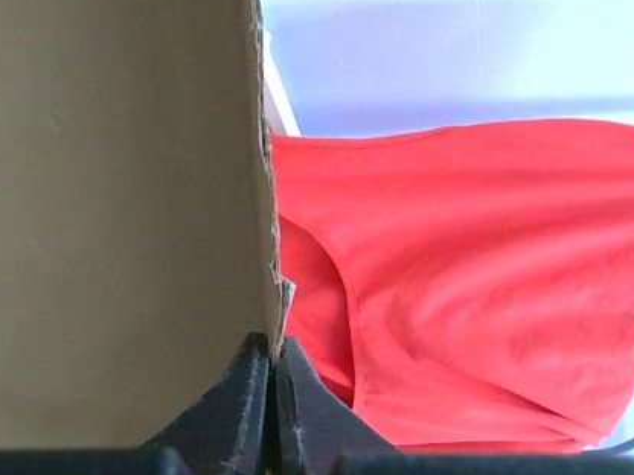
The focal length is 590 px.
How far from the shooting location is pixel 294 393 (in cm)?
10.1

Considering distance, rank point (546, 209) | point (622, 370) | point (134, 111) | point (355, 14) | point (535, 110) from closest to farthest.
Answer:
point (134, 111) → point (546, 209) → point (622, 370) → point (355, 14) → point (535, 110)

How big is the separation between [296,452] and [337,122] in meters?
0.71

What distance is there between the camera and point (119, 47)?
18.8cm

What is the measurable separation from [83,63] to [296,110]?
57.0 cm

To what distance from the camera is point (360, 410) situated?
58.6cm

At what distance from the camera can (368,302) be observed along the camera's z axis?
56.5 cm

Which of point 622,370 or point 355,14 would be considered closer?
point 622,370

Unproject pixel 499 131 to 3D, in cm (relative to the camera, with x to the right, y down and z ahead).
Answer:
(15.0, -8.7, 50.6)

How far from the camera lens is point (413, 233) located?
21.42 inches

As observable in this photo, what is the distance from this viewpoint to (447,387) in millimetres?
559

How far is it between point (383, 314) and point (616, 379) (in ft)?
0.71

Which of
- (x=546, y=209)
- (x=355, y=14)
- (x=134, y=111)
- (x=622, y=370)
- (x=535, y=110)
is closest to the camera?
(x=134, y=111)

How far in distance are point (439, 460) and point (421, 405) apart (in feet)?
1.84

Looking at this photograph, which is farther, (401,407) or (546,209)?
(401,407)

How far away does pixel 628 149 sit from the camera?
0.48m

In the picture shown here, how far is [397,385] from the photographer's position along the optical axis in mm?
569

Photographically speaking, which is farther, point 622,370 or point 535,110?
point 535,110

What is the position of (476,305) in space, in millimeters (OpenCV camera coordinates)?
(142, 61, 538)

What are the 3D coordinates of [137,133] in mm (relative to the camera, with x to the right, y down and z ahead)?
(-59, -34, 193)

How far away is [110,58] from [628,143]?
42.9 cm

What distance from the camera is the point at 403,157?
0.53 meters

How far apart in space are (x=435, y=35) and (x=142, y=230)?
524 mm
